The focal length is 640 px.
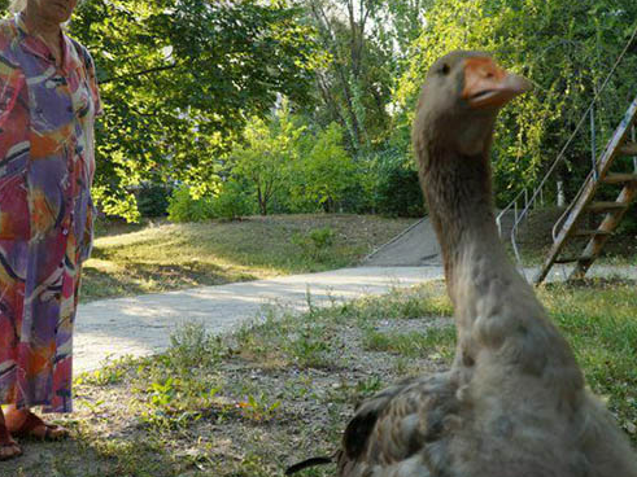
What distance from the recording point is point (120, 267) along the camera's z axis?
15550mm

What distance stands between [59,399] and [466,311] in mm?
2572

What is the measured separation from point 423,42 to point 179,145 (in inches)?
294

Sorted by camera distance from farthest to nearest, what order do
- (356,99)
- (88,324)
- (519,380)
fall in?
(356,99)
(88,324)
(519,380)

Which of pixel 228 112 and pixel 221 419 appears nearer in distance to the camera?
pixel 221 419

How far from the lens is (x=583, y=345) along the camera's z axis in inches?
226

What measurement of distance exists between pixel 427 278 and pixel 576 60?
6.38 m

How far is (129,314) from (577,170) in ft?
50.2

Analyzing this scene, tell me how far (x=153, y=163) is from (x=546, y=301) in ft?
33.3

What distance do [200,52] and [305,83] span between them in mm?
2501

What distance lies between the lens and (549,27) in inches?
650

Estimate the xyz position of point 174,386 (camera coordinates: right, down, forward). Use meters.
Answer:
(-1.05, 1.08, 4.66)

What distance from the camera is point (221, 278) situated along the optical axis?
14.8m

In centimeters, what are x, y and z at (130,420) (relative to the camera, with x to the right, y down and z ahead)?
(-120, 116, 405)

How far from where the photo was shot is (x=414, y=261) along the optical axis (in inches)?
735

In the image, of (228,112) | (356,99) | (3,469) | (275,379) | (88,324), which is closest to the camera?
(3,469)

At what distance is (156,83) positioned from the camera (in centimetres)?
1488

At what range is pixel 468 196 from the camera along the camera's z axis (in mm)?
2077

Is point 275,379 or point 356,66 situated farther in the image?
point 356,66

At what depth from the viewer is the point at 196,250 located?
20530 mm

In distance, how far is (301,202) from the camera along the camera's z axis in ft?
97.9

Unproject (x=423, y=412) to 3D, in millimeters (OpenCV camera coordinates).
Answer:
(292, 488, 1848)

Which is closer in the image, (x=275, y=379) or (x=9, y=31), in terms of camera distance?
(x=9, y=31)
